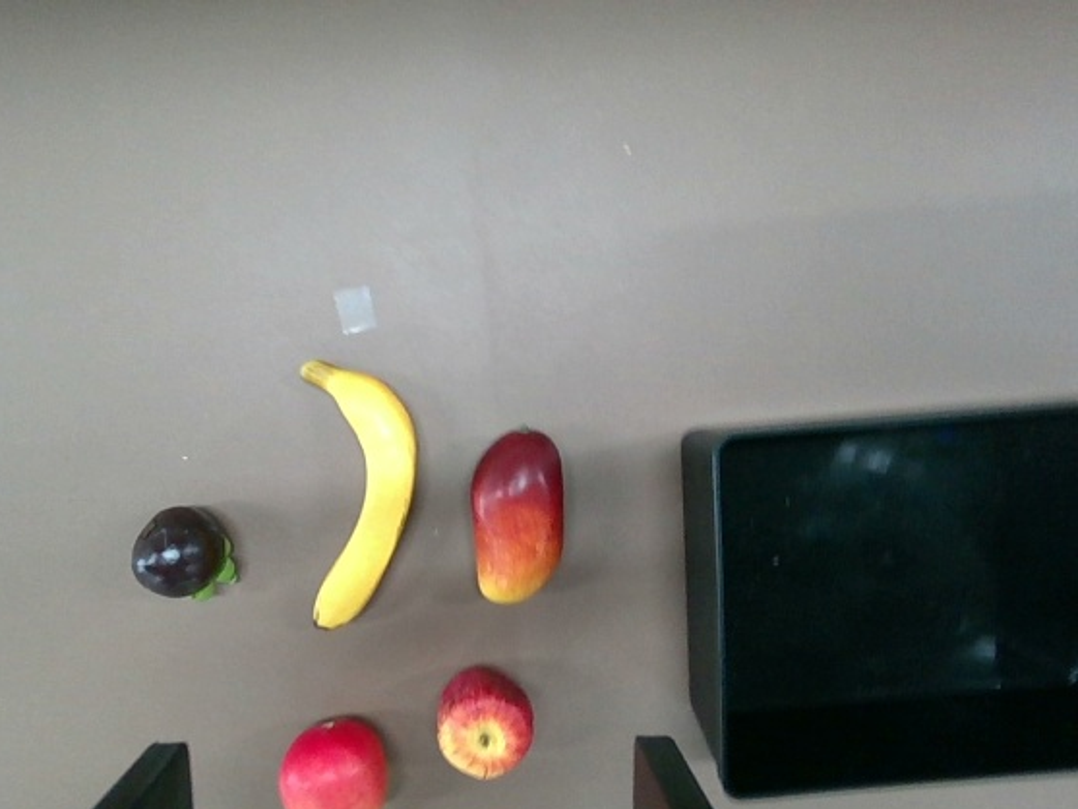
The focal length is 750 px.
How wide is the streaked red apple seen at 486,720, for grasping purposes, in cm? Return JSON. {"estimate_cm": 6.6}
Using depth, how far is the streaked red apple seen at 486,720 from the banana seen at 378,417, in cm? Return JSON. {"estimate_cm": 21.9}
